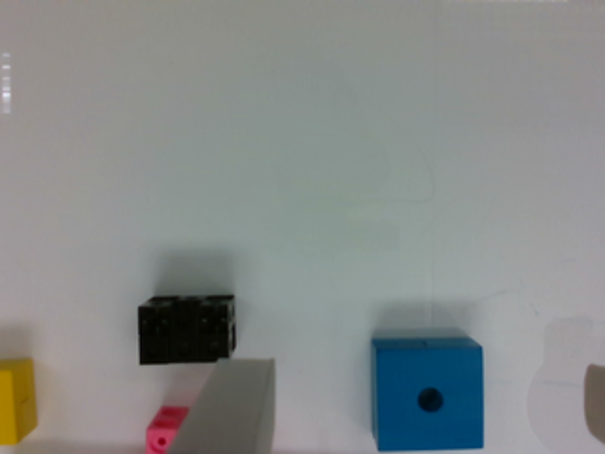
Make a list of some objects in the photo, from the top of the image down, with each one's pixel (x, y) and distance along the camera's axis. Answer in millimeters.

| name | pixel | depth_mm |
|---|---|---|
| black block | [197, 328] | 375 |
| blue cube | [428, 394] | 400 |
| yellow block | [17, 394] | 391 |
| pink cube | [161, 430] | 377 |

